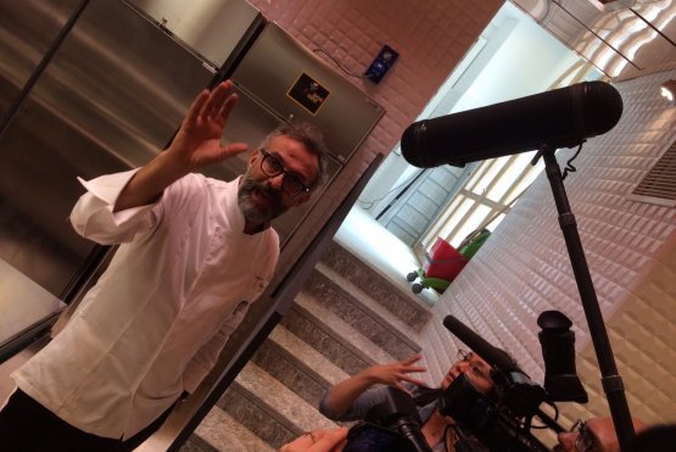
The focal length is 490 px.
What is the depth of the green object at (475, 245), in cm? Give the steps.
Endpoints: (487, 228), (463, 256)
True size: about 36.0 cm
Size in pixels = sqrt((487 - 463)^2 + (256 - 228)^2) = 37 px
Depth = focal length * true size / size in pixels = 490 * 36.0 / 37 = 476.8 cm
